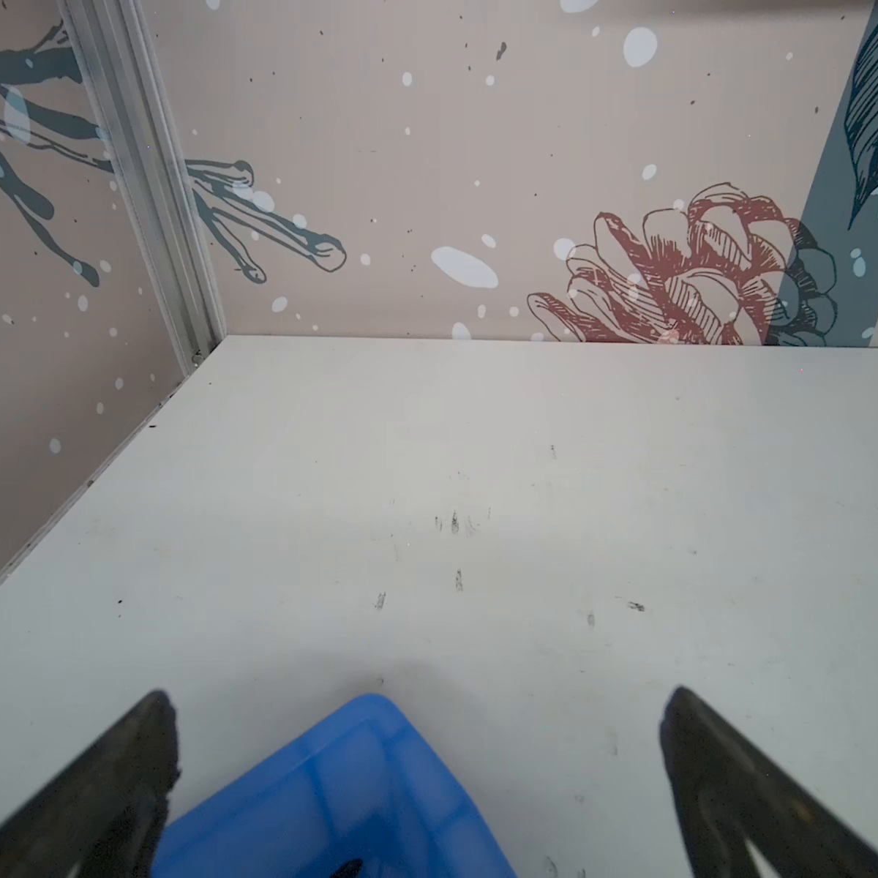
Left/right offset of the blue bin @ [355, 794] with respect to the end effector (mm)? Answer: 16 mm left
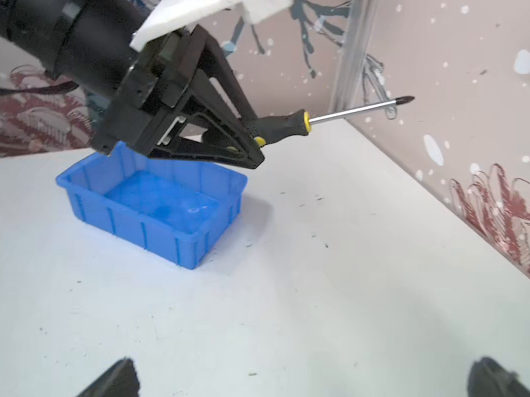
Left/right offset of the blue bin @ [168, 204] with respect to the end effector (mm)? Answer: 192 mm left
